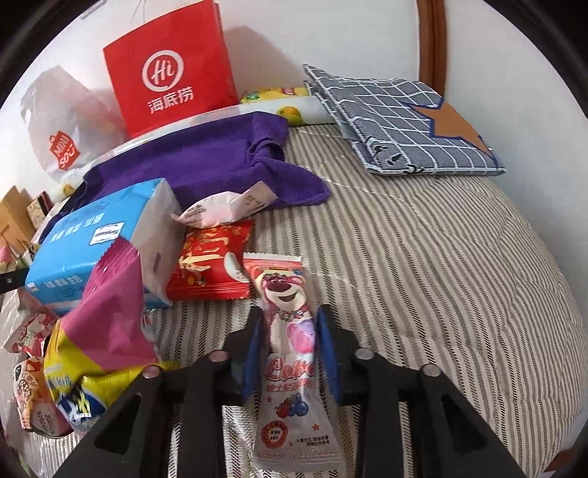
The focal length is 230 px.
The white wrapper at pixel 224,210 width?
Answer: 0.9 in.
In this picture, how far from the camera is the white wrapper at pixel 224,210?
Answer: 5.7 in.
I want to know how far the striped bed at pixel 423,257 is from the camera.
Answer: 5.7 in.
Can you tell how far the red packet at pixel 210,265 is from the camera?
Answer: 5.0 in.
